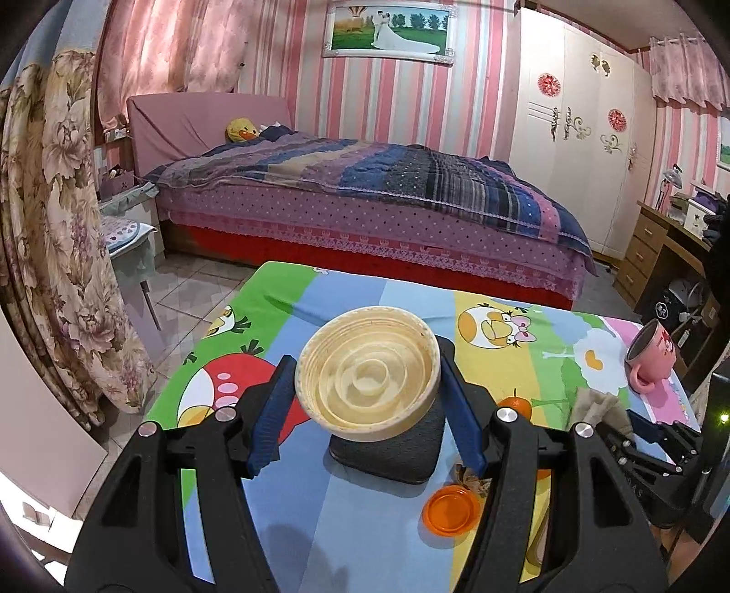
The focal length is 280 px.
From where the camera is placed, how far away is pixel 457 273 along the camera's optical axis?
1.02 metres

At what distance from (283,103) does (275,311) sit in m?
3.04

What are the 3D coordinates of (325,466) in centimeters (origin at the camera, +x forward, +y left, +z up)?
(17.6, 2.8, -12.9)

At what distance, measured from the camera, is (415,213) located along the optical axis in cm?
95.1

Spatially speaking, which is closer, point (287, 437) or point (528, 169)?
point (287, 437)

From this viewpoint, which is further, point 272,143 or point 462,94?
point 462,94

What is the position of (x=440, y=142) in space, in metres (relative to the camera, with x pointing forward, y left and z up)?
(2.473, -0.761, 1.477)

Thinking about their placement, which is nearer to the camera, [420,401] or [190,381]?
[420,401]

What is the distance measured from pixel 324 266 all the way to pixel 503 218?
2.346 feet

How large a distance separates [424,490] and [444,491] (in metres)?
0.02

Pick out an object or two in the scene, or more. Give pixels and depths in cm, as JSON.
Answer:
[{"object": "cartoon-print tablecloth", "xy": [292, 510], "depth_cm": 14.4}, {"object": "orange cap", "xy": [451, 508], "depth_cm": 14.7}, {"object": "cream plastic lid", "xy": [367, 372], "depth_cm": 10.7}, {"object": "black phone case", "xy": [388, 456], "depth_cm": 17.5}]

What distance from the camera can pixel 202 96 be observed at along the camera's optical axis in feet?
4.57

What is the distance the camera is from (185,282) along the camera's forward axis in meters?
1.18

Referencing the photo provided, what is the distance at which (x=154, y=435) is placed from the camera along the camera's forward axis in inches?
2.11

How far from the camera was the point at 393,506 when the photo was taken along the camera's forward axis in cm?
15.3

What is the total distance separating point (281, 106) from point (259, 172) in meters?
2.06

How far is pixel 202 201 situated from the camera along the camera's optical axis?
1107mm

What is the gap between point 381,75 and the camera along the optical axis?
2.22 m
